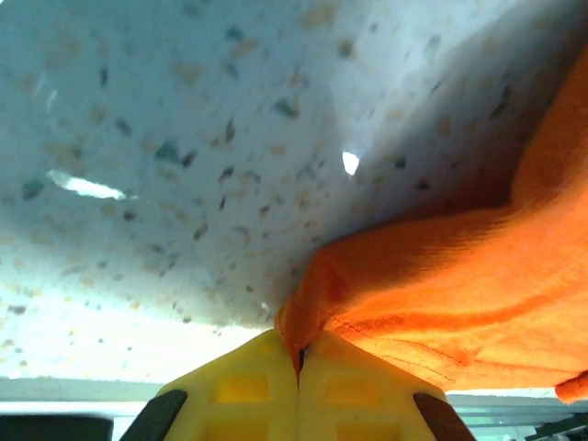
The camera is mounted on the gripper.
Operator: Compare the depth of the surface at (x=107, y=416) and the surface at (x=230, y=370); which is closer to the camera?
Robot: the surface at (x=230, y=370)
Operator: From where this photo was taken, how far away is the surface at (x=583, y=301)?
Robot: 107mm.
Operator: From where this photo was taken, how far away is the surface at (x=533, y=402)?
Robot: That's 257mm.
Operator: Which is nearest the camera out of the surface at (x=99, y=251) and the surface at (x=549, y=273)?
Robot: The surface at (x=99, y=251), it seems.
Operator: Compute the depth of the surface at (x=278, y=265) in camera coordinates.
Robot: 77mm from the camera.
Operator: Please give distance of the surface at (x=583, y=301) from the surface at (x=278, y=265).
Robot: Estimated: 97mm.
